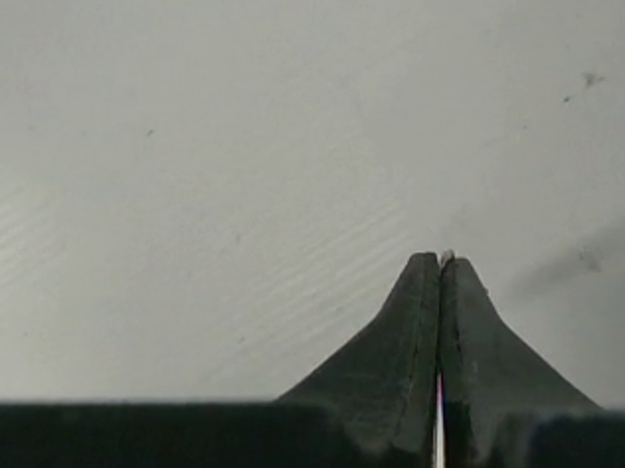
Figure out the depth difference between the spot at pixel (240, 68) and the closer spot at pixel (620, 196)
(Unit: inches) Round it.
Approximately 3 inches
Figure out the depth difference between the spot at pixel (546, 277) and the closer spot at pixel (412, 415)
(Unit: inches) Round it.
Approximately 6 inches
What distance separates the spot at pixel (616, 18) from the camera in inches? Round it.
Approximately 9 inches
What distance is the spot at pixel (283, 390) from the camera at in inches? Round it.
Approximately 11 inches
Can you tell if the spot at pixel (491, 66) is more than 22 inches away from the camera? Yes or no?
No
